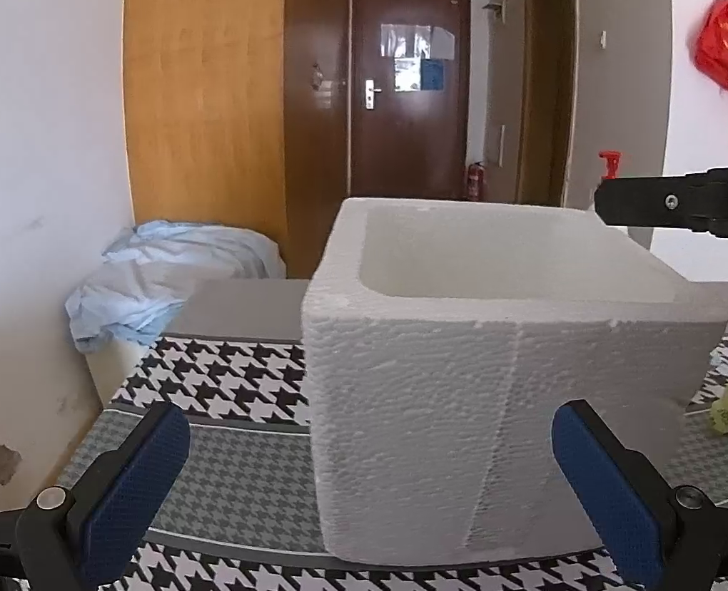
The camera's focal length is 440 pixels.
Range to the box seen at (495, 386), in inches? Round it.

6 in

Range to pixel (140, 450), in inches? Round it.

3 in

Range to pixel (617, 33), in inches? Round it.

52 in

